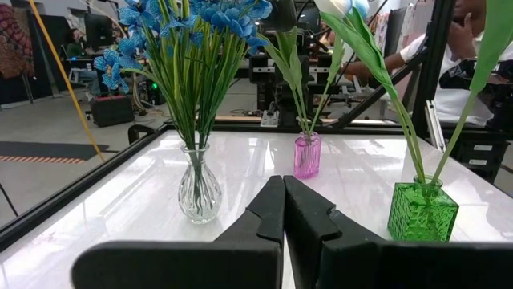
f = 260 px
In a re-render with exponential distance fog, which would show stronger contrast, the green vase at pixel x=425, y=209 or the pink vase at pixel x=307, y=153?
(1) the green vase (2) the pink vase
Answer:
1
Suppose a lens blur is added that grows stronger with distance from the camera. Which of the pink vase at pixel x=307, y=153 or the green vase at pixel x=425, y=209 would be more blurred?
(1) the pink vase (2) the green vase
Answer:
1
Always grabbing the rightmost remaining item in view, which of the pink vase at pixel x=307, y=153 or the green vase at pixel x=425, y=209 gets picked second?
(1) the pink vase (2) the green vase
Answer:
1
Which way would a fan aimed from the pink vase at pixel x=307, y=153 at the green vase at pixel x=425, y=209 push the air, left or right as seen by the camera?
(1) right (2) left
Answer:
1
